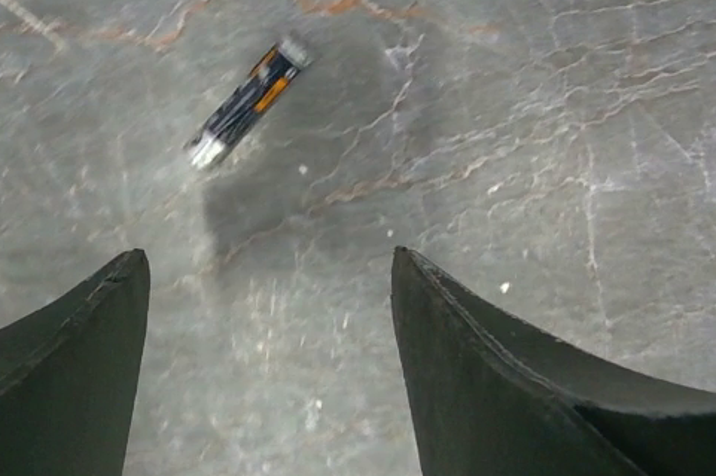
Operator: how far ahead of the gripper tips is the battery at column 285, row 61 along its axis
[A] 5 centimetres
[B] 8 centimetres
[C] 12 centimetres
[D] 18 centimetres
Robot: [A] 5 centimetres
